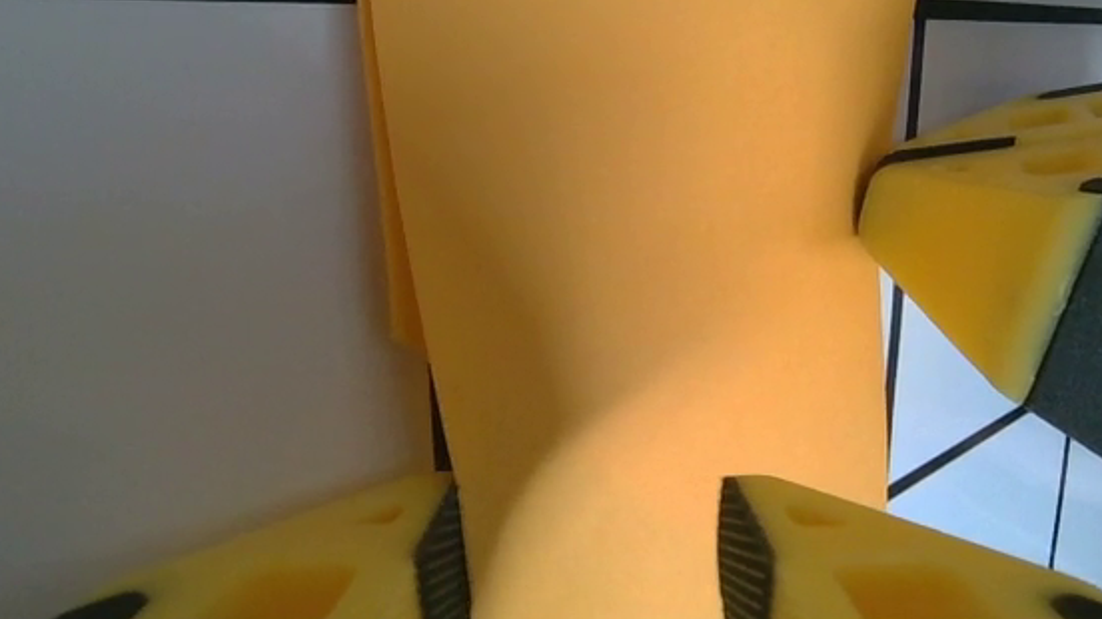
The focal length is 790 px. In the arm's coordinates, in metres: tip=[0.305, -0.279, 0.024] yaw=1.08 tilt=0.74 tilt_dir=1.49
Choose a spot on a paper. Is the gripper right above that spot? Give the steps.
Paper: at (629, 136)
Spot straight below the gripper: (533, 468)
Gap right in the picture ~ 0.016 m
Gap up in the picture ~ 0.042 m
Picture right, in the arm's axes = (cos(yaw), sin(yaw)) = (cos(1.08), sin(1.08)) = (0.471, 0.882)
Picture up, in the arm's axes = (-sin(yaw), cos(yaw)) = (-0.882, 0.471)
Move = gap right * picture right + gap up * picture up = 0.016 * (0.471, 0.882) + 0.042 * (-0.882, 0.471) = (-0.030, 0.034) m
New position = tip + move = (0.305, -0.279) + (-0.030, 0.034) = (0.275, -0.245) m
Distance to move = sqrt((-0.030)**2 + 0.034**2) = 0.045 m
Lined up (within 0.02 m)? 0.045 >= 0.02, so no
